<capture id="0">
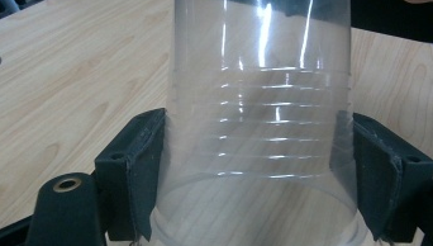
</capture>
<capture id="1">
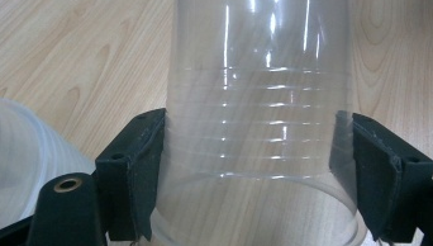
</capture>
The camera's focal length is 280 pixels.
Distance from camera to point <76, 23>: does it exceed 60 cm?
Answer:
no
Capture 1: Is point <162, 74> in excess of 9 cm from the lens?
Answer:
yes
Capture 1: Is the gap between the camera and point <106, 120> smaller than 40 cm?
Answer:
yes
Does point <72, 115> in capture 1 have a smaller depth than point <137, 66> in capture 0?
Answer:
yes
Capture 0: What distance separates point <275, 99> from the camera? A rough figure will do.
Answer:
8 cm
